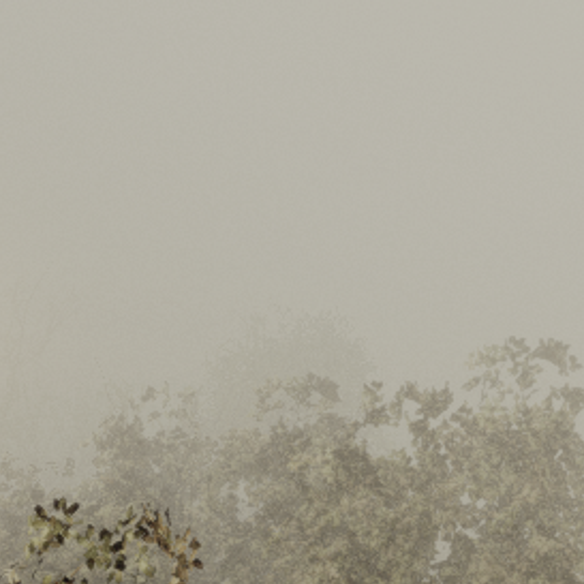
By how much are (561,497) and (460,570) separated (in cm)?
228

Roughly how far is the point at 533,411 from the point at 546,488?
60.8 inches

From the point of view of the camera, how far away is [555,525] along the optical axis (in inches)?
441

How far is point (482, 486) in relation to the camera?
450 inches

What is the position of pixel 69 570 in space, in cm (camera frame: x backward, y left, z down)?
(-1432, 426, 569)

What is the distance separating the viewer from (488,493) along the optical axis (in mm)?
10780

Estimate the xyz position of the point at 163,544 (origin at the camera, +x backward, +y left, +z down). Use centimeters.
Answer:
(-376, 65, 139)

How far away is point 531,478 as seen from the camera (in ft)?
35.4

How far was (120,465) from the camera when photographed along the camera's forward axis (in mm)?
18912

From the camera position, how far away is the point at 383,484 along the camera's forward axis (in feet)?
37.2

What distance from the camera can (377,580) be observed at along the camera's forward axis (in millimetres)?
10208

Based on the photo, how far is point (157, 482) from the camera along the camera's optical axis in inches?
746
